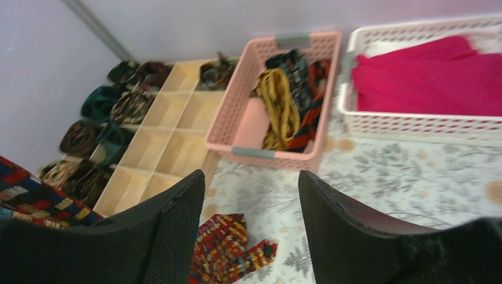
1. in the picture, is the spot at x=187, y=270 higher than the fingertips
No.
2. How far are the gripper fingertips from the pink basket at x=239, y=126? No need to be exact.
Estimated at 0.43 metres.
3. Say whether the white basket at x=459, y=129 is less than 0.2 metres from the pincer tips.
No
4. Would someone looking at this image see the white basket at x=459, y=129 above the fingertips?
Yes.
